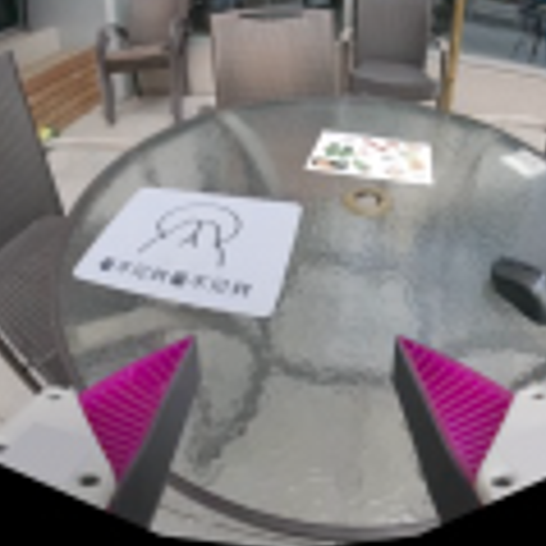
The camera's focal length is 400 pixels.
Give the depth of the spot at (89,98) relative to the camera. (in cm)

288.6 centimeters

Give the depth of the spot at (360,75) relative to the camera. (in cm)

210.7 centimeters

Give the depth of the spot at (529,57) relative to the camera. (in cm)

239.5 centimeters

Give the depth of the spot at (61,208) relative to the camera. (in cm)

120.6 centimeters

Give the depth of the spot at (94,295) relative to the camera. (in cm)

46.9 centimeters

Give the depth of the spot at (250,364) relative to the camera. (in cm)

40.4 centimeters

